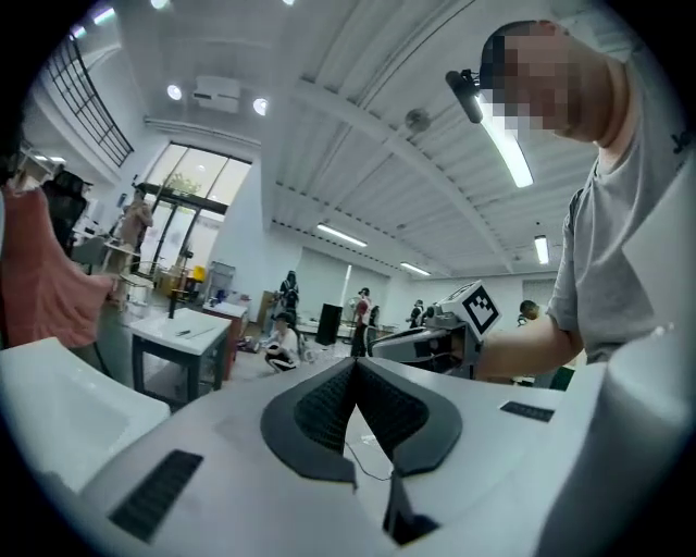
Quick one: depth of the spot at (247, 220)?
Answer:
12.9 feet.
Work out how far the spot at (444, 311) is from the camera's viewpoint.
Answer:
0.7 feet.
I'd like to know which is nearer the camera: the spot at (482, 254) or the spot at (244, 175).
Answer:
The spot at (482, 254).
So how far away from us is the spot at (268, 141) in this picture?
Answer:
4.8 feet.
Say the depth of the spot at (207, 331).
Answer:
2.6 feet.
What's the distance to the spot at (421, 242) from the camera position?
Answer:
12.1 feet.
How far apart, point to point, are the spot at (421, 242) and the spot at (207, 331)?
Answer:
13.1 feet.
